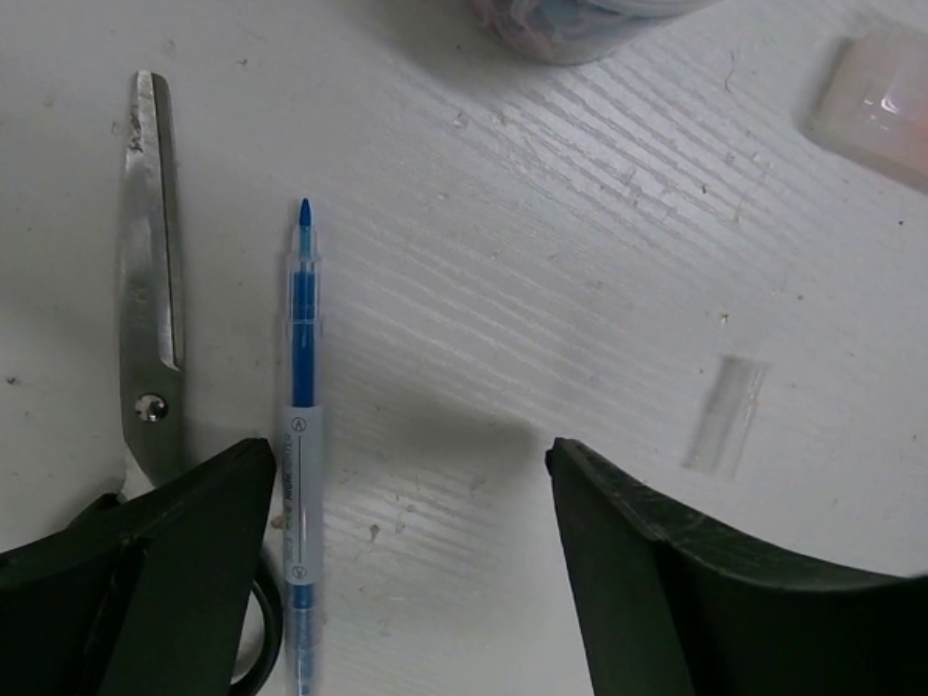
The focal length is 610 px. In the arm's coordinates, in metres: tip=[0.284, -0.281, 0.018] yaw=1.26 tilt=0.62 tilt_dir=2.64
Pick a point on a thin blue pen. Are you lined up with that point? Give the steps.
Thin blue pen: pixel (302, 416)
Where the gripper would land, going straight down: (407, 439)
Error right in the image ≈ -0.026 m
Error up in the image ≈ 0.008 m
Image right, in the arm's axes = (cos(yaw), sin(yaw)) = (cos(1.26), sin(1.26)) = (0.306, 0.952)
Image up, in the arm's axes = (-sin(yaw), cos(yaw)) = (-0.952, 0.306)
Move = error right × image right + error up × image up = -0.026 × (0.306, 0.952) + 0.008 × (-0.952, 0.306) = (-0.016, -0.022) m
Goal = tip + move = (0.284, -0.281) + (-0.016, -0.022) = (0.268, -0.303) m
Length of the move = √((-0.016)² + (-0.022)²) = 0.027 m
Lined up (within 0.02 m)? 0.027 ≥ 0.02, so no
